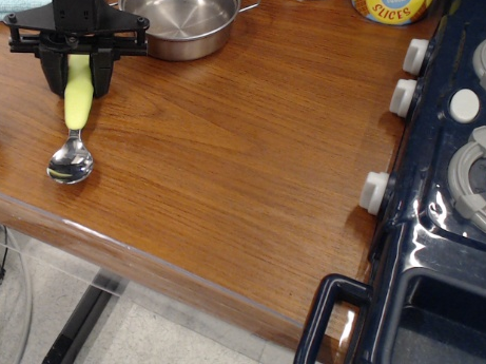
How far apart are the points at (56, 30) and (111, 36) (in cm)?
4.0
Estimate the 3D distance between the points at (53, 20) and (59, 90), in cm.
5.8
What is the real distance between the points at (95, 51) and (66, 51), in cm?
2.4
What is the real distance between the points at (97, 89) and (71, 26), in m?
0.06
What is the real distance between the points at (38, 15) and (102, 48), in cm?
5.2
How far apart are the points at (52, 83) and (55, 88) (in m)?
0.005
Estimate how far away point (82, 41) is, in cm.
47.3
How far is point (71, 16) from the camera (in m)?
0.45
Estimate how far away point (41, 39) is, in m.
0.47
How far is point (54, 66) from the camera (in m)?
0.47
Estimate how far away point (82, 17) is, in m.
0.45
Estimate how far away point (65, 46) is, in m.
0.47
